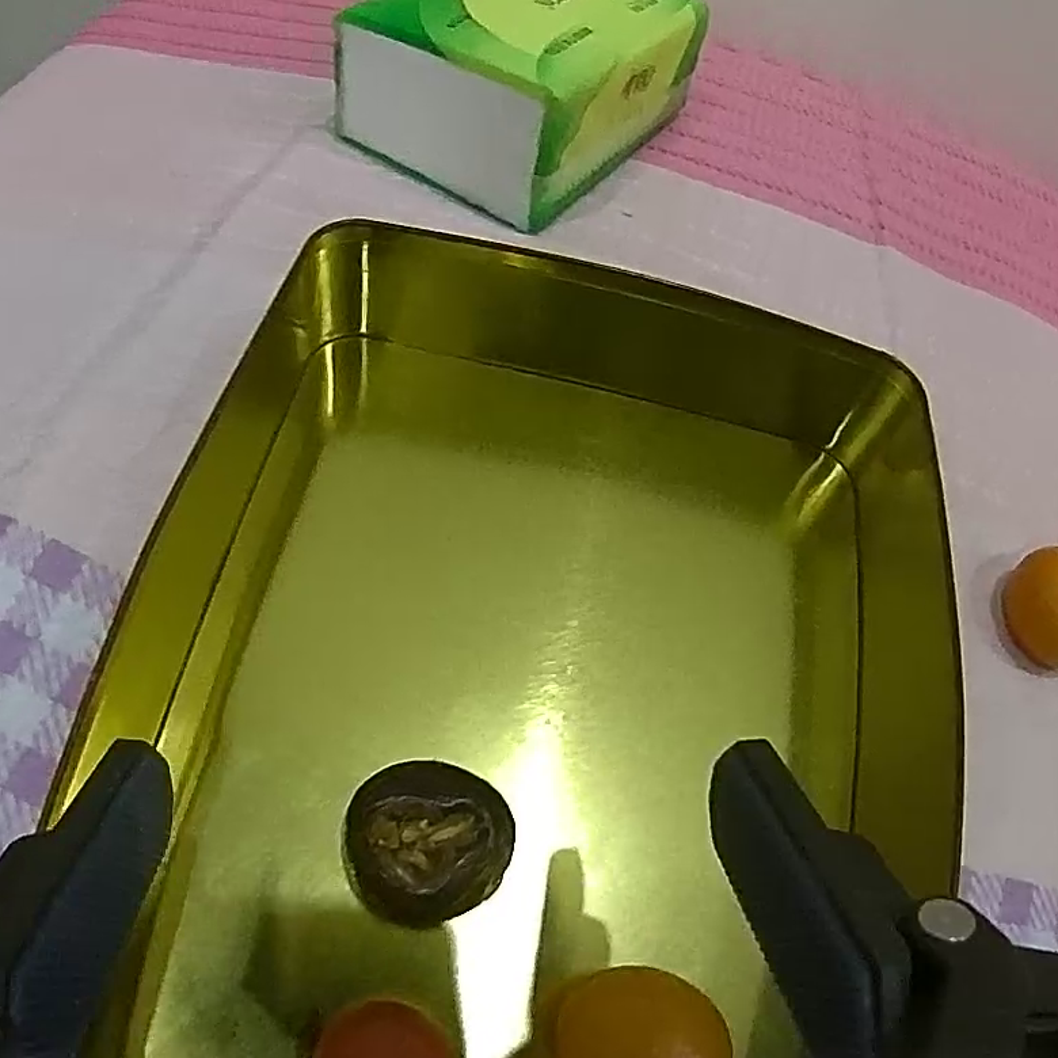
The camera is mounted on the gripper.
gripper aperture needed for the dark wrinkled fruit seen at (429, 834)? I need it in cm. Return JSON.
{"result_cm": 3.6}
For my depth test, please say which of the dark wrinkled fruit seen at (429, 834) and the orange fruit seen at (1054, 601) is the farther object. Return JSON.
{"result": "orange fruit"}
